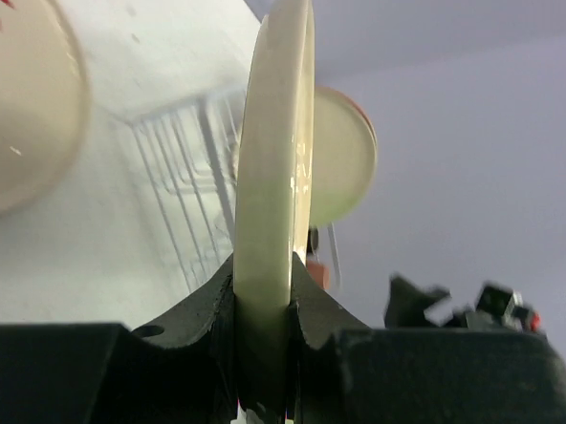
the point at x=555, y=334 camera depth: 69 centimeters.
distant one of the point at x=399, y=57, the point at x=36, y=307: The point at x=399, y=57.
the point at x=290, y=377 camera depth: 9 centimeters.
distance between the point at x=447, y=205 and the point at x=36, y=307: 75 centimeters.
